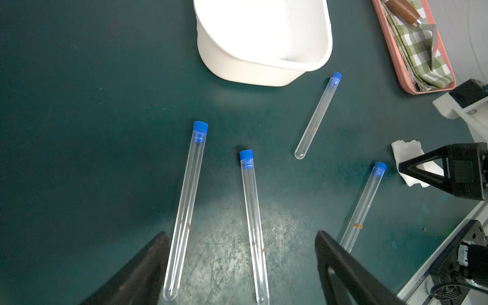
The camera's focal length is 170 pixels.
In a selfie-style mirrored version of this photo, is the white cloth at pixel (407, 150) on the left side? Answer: yes
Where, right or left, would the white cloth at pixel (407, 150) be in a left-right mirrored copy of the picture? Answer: left
